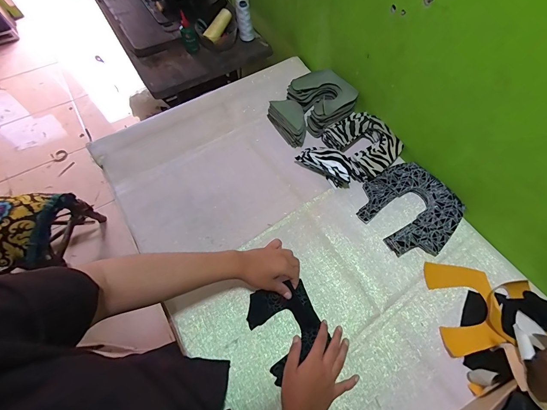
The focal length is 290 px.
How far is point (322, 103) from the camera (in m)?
0.736
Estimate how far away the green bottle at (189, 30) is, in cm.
86.9
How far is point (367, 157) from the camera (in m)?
0.683
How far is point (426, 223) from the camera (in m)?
0.613
